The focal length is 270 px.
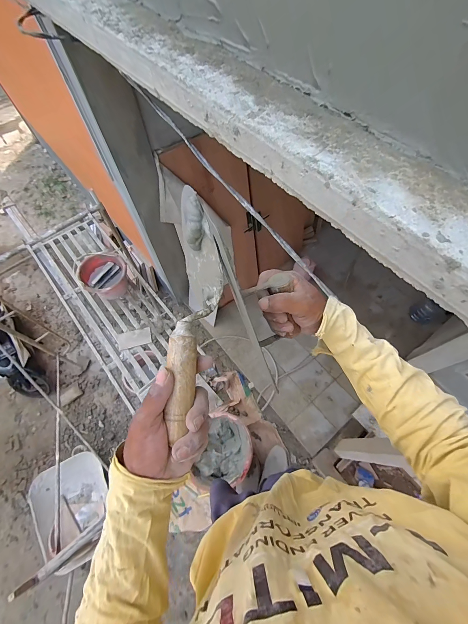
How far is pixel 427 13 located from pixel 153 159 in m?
1.895

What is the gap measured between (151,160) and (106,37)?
1373 millimetres

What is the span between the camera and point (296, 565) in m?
0.238

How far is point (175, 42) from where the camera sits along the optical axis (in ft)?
1.836

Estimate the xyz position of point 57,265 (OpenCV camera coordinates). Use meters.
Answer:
(-1.199, -0.319, 1.810)

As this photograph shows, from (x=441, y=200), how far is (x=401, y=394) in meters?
0.256

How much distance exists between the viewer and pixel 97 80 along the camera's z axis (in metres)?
1.420

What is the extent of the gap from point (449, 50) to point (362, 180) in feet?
0.506

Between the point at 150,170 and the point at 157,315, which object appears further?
the point at 150,170

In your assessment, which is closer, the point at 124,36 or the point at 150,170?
the point at 124,36

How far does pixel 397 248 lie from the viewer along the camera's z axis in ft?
1.186

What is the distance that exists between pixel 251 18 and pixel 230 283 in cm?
246.4

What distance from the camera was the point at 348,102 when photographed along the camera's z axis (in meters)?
0.420

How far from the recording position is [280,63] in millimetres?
470

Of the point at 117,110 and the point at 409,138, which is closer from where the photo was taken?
the point at 409,138

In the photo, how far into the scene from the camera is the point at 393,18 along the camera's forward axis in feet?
1.096

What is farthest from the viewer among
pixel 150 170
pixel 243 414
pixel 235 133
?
pixel 150 170

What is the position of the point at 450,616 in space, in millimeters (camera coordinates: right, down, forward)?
(129, 181, 158)

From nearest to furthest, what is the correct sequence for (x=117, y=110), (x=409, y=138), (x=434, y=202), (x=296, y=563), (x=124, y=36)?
(x=296, y=563), (x=434, y=202), (x=409, y=138), (x=124, y=36), (x=117, y=110)

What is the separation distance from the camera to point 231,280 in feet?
9.531

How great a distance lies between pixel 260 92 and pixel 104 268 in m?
1.362

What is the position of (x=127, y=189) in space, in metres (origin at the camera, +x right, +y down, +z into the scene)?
(-0.762, -0.876, 1.906)

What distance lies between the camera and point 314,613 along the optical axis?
18.2 cm
